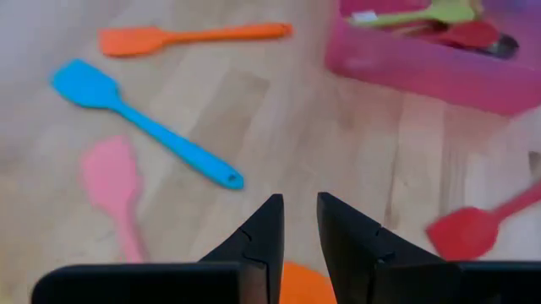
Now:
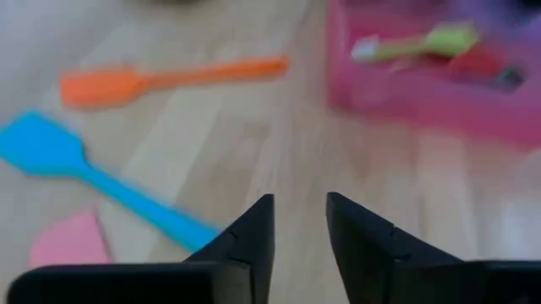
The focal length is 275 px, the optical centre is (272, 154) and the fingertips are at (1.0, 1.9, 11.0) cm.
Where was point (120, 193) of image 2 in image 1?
[146, 125]
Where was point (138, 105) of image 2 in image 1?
[161, 58]
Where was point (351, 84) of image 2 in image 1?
[346, 48]
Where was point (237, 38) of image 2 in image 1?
[248, 5]
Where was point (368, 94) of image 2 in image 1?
[361, 58]
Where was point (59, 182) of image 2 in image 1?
[99, 114]
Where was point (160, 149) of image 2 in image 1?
[177, 94]
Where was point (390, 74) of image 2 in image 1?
[388, 38]
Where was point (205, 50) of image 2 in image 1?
[219, 14]
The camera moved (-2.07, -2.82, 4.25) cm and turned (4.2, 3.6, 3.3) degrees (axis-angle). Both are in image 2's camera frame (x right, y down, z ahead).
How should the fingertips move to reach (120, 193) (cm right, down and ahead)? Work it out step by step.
Same point in image 1: (146, 125)
Lens distortion: small
Without the rotation = (146, 125) rotated by (-4.2, -3.6, -3.3) degrees = (124, 153)
Shift in y = 153 - 193 = -40 px
Pixels from centre = 153 - 154 = -1 px
Depth = (focal length · move down - pixels from centre · move ahead) / shift = (275 · (-2.82) - (-1) · 4.25) / (-40) = (-775.5 - (-4.25)) / (-40) = -771.25 / (-40) = 19.3 cm
Right of the camera = (x - centre x) · depth / focal length = (120 - 272) · 19.3 / 275 = -10.7 cm
Down from the camera = (y - centre y) · depth / focal length = (193 - 154) · 19.3 / 275 = 2.7 cm
From the fingertips = (right, down, depth) - fingertips = (-10.7, 2.7, 19.3) - (1.0, 1.9, 11.0) = (-11.7, 0.8, 8.3) cm
Would the fingertips close on that exact spot? no
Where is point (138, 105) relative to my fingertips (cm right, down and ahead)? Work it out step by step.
Same point in image 1: (161, 58)
Lens distortion: small, but the point shifts too little to triangulate reliably
Depth by eye ≈ 23.3 cm
Right of the camera ≈ -11.5 cm
Down from the camera ≈ -4.2 cm
From the fingertips = (right, down, depth) - fingertips = (-11.5, -4.2, 23.3) - (1.0, 1.9, 11.0) = (-12.5, -6.1, 12.3) cm
Would the fingertips close on that exact spot? no
